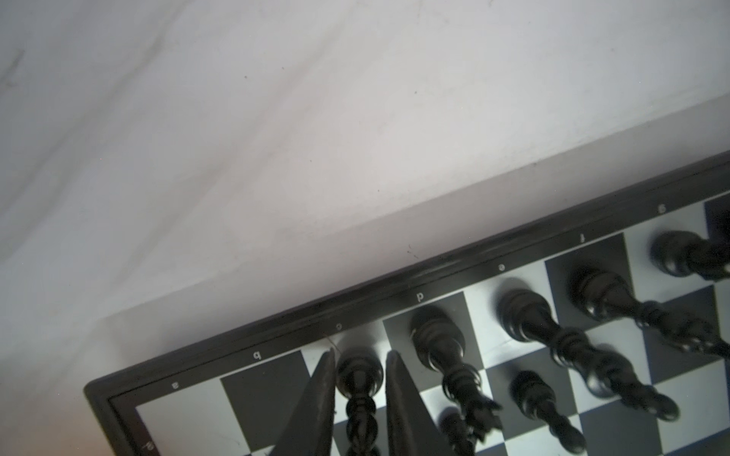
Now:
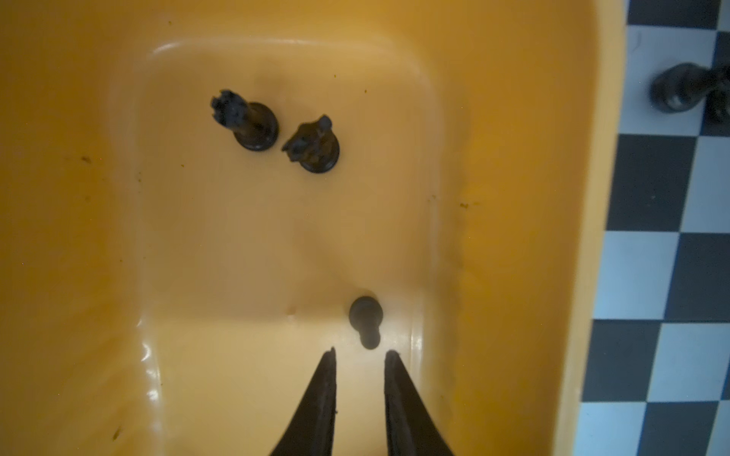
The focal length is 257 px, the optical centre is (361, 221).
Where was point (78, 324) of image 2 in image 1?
out of view
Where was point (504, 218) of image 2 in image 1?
out of view
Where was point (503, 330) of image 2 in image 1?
out of view
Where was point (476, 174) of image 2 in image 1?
out of view
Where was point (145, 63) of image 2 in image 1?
out of view
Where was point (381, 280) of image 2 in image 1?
out of view
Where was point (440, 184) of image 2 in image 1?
out of view
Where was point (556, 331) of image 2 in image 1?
out of view
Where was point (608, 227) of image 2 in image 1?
out of view
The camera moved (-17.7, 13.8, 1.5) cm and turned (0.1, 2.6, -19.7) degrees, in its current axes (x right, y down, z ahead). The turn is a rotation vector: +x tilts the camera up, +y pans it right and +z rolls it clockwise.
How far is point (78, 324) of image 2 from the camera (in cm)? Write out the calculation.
In image 1: out of view, so can't triangulate
Depth by eye ≈ 9.5 cm
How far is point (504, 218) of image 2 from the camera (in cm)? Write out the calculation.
In image 1: out of view, so can't triangulate
Depth by eye ≈ 7.9 cm
